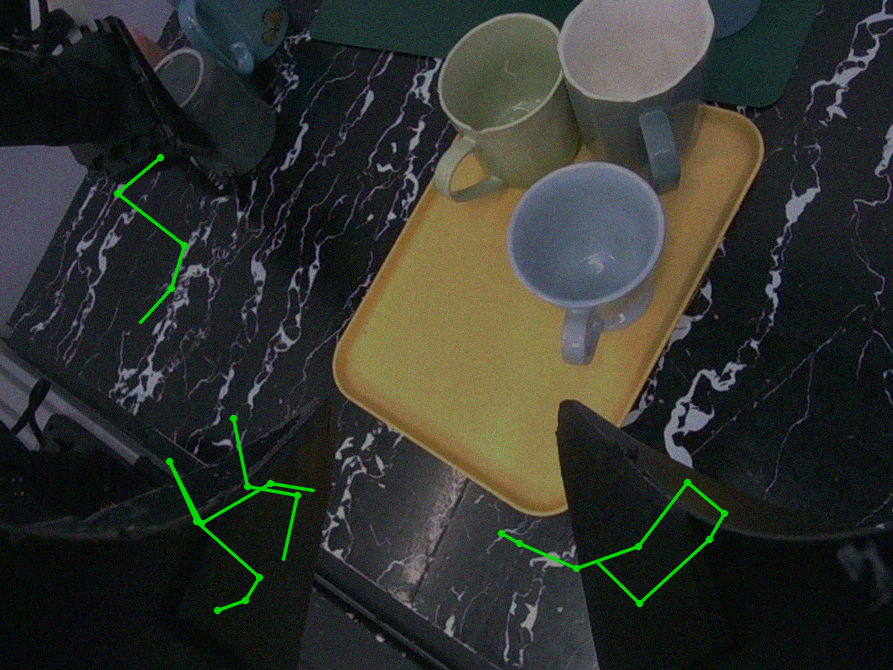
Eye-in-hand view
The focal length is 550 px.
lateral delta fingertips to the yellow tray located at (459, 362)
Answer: right: 0.8 centimetres
